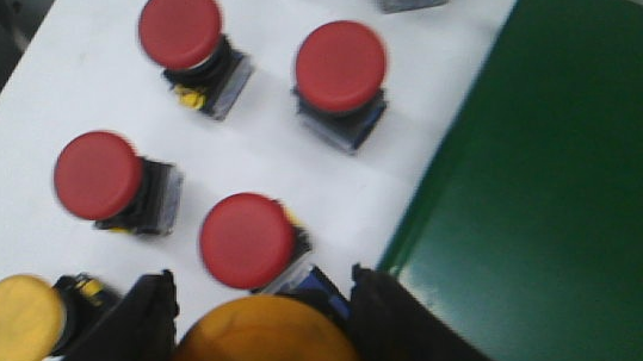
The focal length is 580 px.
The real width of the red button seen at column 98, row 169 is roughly 4 centimeters.
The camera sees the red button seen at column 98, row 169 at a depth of 25 centimeters.
